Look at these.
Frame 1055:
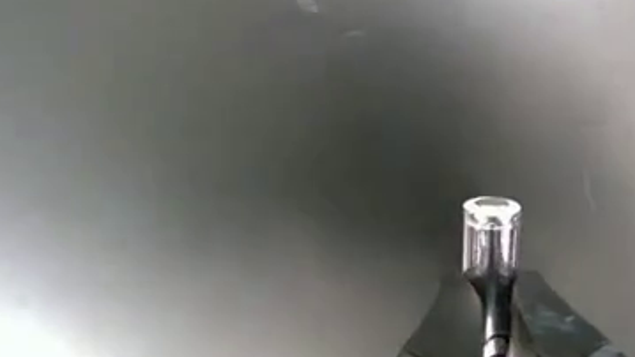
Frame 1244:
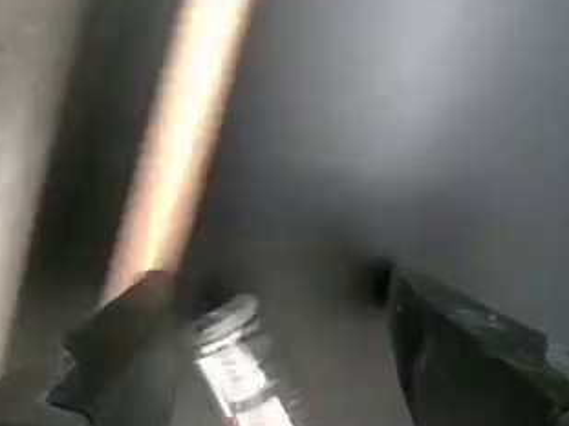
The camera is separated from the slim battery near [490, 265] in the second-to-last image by 101 millimeters.
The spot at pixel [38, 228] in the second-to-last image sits 144 millimeters from the camera.
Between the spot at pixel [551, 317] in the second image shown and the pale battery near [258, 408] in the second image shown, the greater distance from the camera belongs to the spot at pixel [551, 317] in the second image shown.
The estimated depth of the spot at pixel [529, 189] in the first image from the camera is 127 millimeters.
